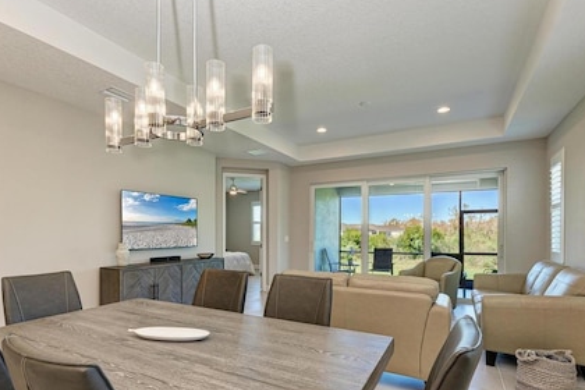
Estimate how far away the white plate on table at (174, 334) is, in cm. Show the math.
Opposite edges: (128, 331), (209, 335)
True size ~ 38.3 cm
Apparent size = sqrt((209 - 128)**2 + (335 - 331)**2) = 81 px
Focal length ~ 350 px
Depth = focal length * true size / apparent size = 350 * 38.3 / 81 = 165.5 cm
